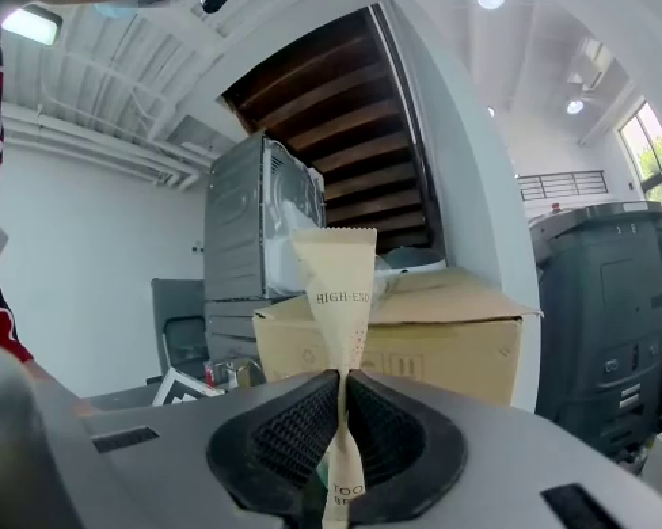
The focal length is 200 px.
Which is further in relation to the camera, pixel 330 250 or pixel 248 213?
pixel 248 213

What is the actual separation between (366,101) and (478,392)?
1.806 meters

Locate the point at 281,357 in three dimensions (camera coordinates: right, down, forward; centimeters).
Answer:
(-10.9, 20.0, 41.7)

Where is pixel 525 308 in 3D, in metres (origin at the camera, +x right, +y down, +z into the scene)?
(0.269, 0.062, 0.208)

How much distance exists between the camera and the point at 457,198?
810 mm

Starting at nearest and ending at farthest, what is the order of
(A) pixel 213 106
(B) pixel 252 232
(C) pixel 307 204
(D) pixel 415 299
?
(D) pixel 415 299 < (B) pixel 252 232 < (C) pixel 307 204 < (A) pixel 213 106

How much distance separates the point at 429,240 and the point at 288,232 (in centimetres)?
167.7

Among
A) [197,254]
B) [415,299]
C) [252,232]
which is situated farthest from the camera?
[197,254]

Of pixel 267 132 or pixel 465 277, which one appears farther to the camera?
pixel 267 132

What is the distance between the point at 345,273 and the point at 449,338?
223 millimetres

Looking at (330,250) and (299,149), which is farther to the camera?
(299,149)

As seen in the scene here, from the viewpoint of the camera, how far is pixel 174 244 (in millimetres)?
2077

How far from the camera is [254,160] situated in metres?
0.913

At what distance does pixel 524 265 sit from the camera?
369 mm

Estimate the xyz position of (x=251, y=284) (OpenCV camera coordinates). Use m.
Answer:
(-0.342, 0.084, 0.859)

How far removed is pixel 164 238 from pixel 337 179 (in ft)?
6.563

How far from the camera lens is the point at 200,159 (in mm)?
1814

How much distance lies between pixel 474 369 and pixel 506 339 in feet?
0.205

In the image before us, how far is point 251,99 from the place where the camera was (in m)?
1.330

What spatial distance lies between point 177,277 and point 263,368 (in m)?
2.246

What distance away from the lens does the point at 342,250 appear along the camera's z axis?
0.114 m

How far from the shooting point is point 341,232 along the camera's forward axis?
11.6 centimetres

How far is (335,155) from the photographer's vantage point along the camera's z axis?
1.698 meters
